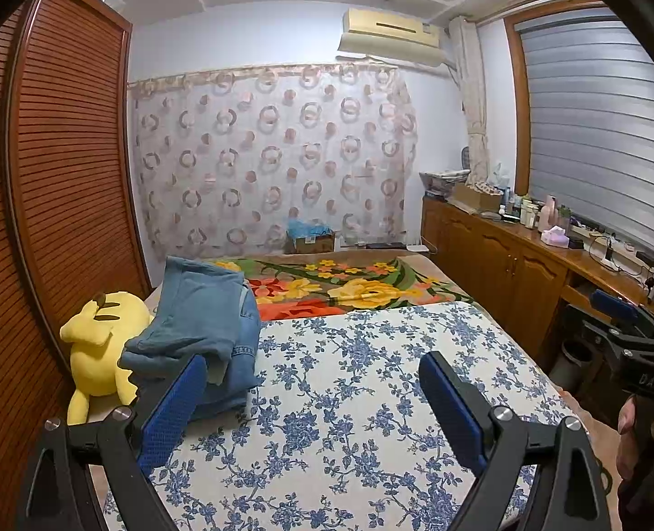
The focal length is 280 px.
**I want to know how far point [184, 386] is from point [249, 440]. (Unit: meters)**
Somewhere around 0.265 m.

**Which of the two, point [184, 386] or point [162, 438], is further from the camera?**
Point [184, 386] is further.

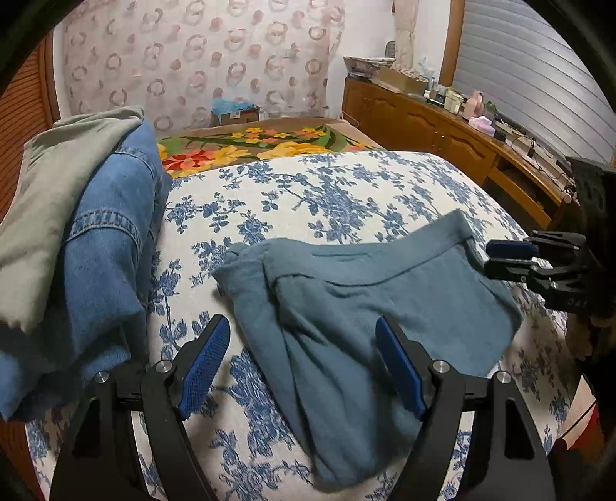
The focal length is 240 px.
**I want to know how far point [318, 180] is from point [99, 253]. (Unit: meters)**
Somewhere around 0.235 m.

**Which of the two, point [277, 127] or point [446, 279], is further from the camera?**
Point [277, 127] is further.

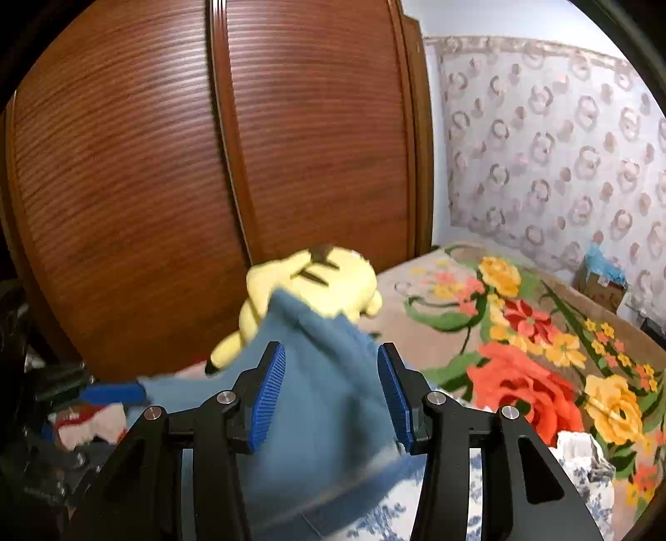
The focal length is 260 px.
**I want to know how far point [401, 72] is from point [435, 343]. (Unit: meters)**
Somewhere around 1.064 m.

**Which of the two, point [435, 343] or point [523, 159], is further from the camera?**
Point [523, 159] is further.

